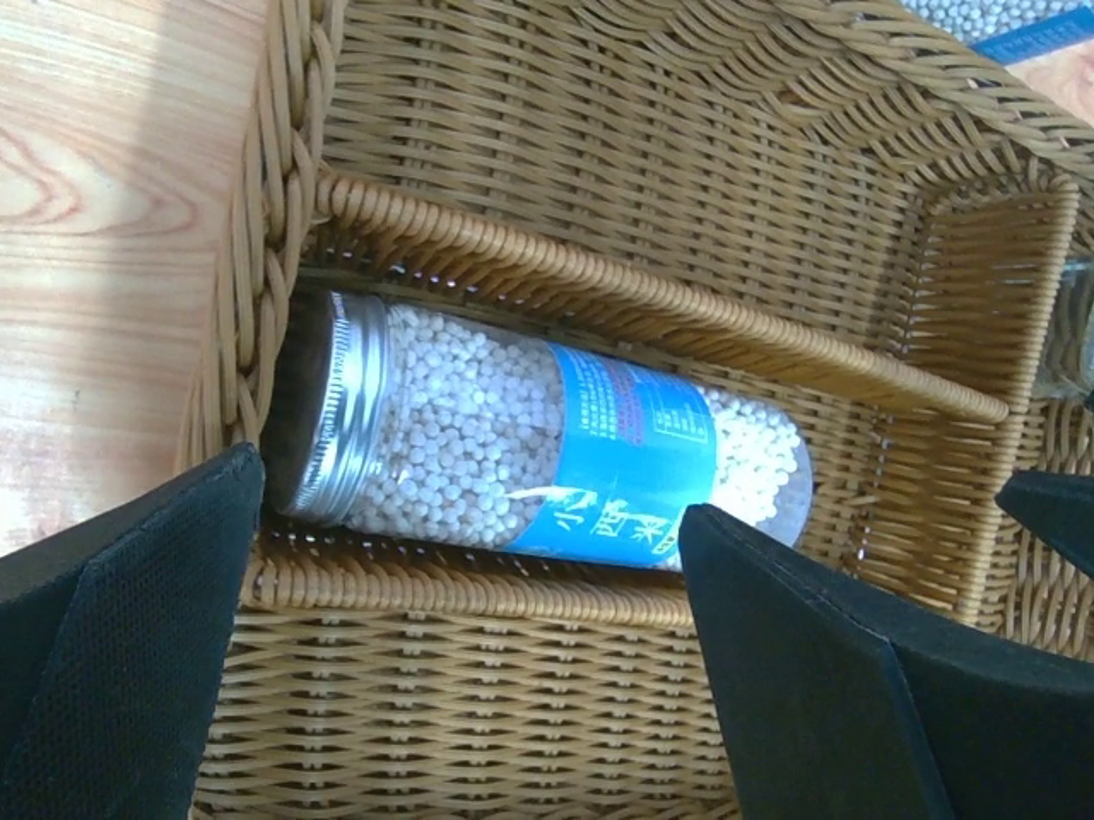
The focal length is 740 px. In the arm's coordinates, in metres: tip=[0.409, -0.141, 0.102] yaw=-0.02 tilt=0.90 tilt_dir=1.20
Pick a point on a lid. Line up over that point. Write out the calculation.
Lid: at (322, 431)
Where the gripper would land: (429, 492)
Error right in the picture ≈ -0.024 m
Error up in the picture ≈ 0.015 m
Picture right, in the arm's axes = (cos(yaw), sin(yaw)) = (cos(-0.02), sin(-0.02)) = (1.000, -0.020)
Picture up, in the arm's axes = (-sin(yaw), cos(yaw)) = (0.020, 1.000)
Move = error right * picture right + error up * picture up = -0.024 * (1.000, -0.020) + 0.015 * (0.020, 1.000) = (-0.024, 0.015) m
New position = tip + move = (0.409, -0.141) + (-0.024, 0.015) = (0.385, -0.126) m
Distance to move = sqrt((-0.024)^2 + 0.015^2) = 0.028 m
Already lined up (within 0.02 m)? 0.028 >= 0.02, so no
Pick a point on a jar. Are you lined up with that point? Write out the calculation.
Jar: at (462, 434)
Where the gripper would land: (429, 492)
Error right in the picture ≈ 0.009 m
Error up in the picture ≈ 0.013 m
Picture right, in the arm's axes = (cos(yaw), sin(yaw)) = (cos(-0.02), sin(-0.02)) = (1.000, -0.020)
Picture up, in the arm's axes = (-sin(yaw), cos(yaw)) = (0.020, 1.000)
Move = error right * picture right + error up * picture up = 0.009 * (1.000, -0.020) + 0.013 * (0.020, 1.000) = (0.009, 0.013) m
New position = tip + move = (0.409, -0.141) + (0.009, 0.013) = (0.418, -0.128) m
Distance to move = sqrt(0.009^2 + 0.013^2) = 0.016 m
Lined up (within 0.02 m)? 0.016 < 0.02, so yes
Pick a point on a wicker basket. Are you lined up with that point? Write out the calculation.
Wicker basket: at (754, 188)
Where the gripper would land: (429, 492)
Error right in the picture ≈ 0.148 m
Error up in the picture ≈ 0.100 m
Picture right, in the arm's axes = (cos(yaw), sin(yaw)) = (cos(-0.02), sin(-0.02)) = (1.000, -0.020)
Picture up, in the arm's axes = (-sin(yaw), cos(yaw)) = (0.020, 1.000)
Move = error right * picture right + error up * picture up = 0.148 * (1.000, -0.020) + 0.100 * (0.020, 1.000) = (0.150, 0.097) m
New position = tip + move = (0.409, -0.141) + (0.150, 0.097) = (0.559, -0.044) m
Distance to move = sqrt(0.150^2 + 0.097^2) = 0.179 m
Lined up (within 0.02 m)? 0.179 >= 0.02, so no
